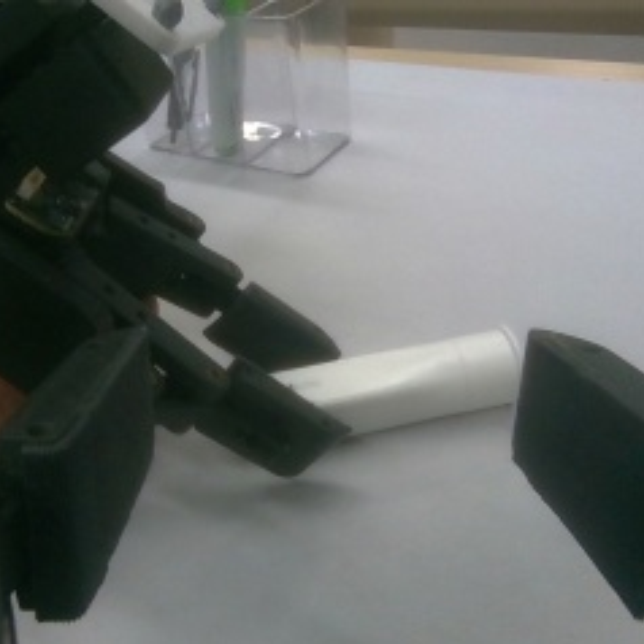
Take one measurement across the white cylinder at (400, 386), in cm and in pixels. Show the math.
Actual span ≈ 2.4 cm
Opposite edges: (393, 349), (408, 423)
Span in pixels = sqrt((408 - 393)^2 + (423 - 349)^2) = 76 px
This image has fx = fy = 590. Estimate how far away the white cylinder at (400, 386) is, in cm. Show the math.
Distance from the camera = focal length * actual span / span in pixels = 590 * 2.4 / 76 = 18.6 cm
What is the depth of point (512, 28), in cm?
159.3
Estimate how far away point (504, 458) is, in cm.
18.3
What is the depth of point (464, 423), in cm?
19.5
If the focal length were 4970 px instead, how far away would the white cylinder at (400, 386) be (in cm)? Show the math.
Distance from the camera = focal length * actual span / span in pixels = 4970 * 2.4 / 76 = 156.9 cm
